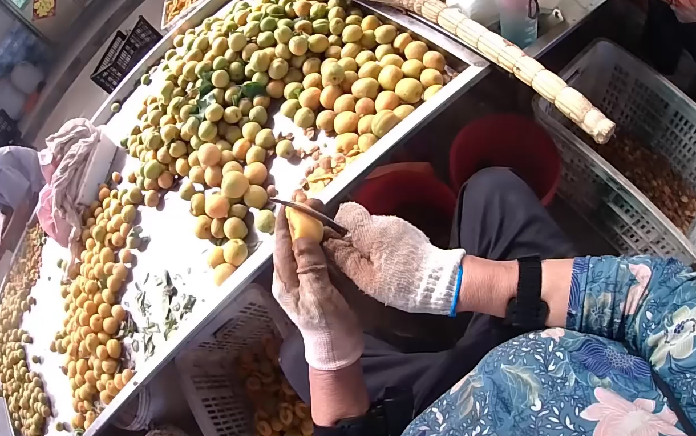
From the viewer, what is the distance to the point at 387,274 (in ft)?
0.948

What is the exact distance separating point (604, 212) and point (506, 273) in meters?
0.637

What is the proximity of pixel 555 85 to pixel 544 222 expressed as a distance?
0.677ft

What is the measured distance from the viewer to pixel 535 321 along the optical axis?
0.865ft

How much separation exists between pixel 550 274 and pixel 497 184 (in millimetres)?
244

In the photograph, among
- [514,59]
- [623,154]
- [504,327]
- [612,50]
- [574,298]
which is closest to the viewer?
[574,298]

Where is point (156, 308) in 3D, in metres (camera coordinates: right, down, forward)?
(-0.422, 0.193, 0.673)

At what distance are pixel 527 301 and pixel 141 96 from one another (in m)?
1.226

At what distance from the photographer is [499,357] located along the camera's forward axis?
264mm

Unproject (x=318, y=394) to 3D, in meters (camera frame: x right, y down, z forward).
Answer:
(-0.031, 0.164, 0.302)

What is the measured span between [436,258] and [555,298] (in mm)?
112

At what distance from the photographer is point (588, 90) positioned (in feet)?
2.696

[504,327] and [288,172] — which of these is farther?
[288,172]

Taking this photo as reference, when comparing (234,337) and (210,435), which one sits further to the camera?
(234,337)

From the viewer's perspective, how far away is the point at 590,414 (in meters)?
0.154

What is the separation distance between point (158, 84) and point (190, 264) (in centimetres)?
66.8

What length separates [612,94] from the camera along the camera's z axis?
751 mm

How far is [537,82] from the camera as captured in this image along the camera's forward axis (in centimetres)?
44.7

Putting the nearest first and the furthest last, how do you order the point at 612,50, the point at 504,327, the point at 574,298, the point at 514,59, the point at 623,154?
the point at 574,298
the point at 504,327
the point at 514,59
the point at 612,50
the point at 623,154

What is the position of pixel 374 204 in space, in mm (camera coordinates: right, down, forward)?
(66, -33, 879)

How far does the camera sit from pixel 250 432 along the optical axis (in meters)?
0.784

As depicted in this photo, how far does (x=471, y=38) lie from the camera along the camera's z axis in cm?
52.3
